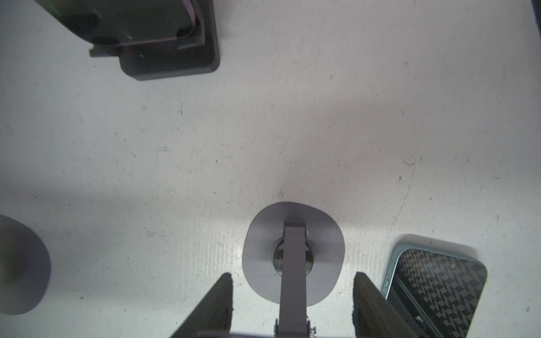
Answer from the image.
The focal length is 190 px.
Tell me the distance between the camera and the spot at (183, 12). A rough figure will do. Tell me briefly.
I'd say 10cm.
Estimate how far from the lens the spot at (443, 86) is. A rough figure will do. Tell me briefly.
14cm, roughly.
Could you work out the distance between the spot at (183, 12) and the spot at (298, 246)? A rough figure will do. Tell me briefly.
It comes to 14cm.
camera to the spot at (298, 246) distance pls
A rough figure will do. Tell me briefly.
13cm, roughly.
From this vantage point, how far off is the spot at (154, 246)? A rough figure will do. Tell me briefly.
It's roughly 16cm from the lens.
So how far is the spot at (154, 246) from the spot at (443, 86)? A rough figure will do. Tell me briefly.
About 26cm apart.
